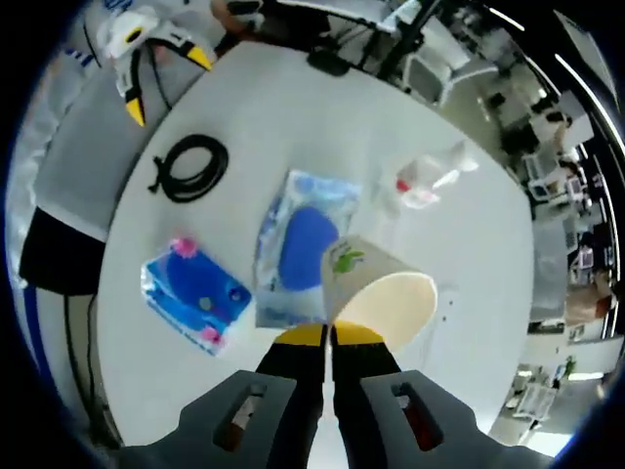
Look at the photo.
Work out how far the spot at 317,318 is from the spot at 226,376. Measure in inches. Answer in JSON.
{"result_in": 6.3}

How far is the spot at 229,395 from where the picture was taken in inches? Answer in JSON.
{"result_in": 1.7}

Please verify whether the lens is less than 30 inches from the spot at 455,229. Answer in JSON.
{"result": true}

